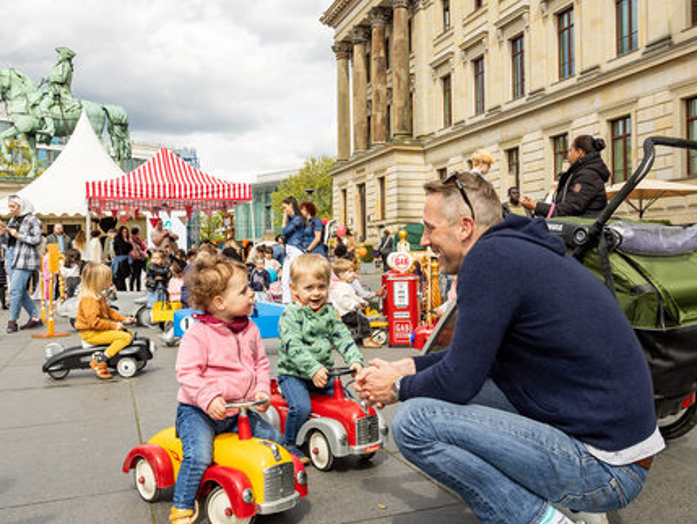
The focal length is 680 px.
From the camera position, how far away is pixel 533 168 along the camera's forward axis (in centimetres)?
3001

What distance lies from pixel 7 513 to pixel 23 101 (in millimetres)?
33795

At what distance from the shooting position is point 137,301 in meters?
12.0

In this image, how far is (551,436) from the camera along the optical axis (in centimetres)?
226

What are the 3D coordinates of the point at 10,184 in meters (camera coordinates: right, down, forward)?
(-13.77, -3.15, 28.13)

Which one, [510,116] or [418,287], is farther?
[510,116]

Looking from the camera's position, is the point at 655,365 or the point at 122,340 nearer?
the point at 655,365

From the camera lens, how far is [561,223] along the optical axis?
321 centimetres

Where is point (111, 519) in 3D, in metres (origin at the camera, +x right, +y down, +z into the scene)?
(-1.06, 1.15, 3.08)

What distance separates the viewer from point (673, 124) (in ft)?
73.3

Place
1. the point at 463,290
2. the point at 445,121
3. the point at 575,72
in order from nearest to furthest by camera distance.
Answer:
the point at 463,290
the point at 575,72
the point at 445,121

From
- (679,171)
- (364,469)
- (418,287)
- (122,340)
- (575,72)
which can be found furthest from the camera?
(575,72)

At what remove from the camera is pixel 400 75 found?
40.5 meters

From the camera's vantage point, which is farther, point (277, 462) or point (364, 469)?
point (364, 469)

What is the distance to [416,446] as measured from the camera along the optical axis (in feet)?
8.07

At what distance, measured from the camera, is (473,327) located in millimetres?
2267

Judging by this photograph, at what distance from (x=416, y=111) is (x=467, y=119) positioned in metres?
5.45

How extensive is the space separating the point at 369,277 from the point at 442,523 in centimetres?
2296

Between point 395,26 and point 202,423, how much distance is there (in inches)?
1591

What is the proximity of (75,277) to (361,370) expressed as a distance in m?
15.3

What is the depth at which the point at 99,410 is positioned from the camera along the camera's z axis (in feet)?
17.6

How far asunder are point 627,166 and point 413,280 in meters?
19.2

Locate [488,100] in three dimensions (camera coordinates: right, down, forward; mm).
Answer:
(6993, -8081, 33515)
